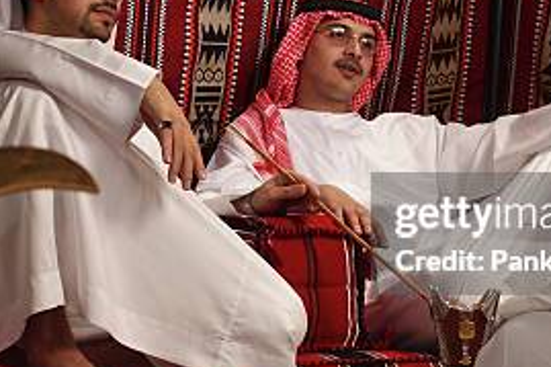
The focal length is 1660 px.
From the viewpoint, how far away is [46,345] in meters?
3.60

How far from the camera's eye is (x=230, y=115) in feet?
16.2

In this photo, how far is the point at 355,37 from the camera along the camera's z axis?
4846mm

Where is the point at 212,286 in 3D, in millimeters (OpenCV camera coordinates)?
(-146, 235, 3827)

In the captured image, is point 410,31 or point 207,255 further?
point 410,31

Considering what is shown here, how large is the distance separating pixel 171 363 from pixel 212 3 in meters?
1.33

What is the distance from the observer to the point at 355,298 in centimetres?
431

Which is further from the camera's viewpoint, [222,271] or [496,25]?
[496,25]

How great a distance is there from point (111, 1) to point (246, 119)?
2.23 ft

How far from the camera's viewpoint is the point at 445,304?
320 cm

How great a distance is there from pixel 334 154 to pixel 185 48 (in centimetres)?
56

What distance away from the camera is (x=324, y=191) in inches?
169

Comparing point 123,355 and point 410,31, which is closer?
point 123,355

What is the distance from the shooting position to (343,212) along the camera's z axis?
4215 mm

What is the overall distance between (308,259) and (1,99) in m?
0.88

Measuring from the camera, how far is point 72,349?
361cm

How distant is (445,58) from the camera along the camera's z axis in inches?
209

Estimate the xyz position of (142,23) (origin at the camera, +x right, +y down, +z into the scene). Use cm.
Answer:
(-38, -45, 465)

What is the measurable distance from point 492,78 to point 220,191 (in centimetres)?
125

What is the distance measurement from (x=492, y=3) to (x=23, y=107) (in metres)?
2.09

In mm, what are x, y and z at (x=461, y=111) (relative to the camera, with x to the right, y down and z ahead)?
(598, -230, 5310)
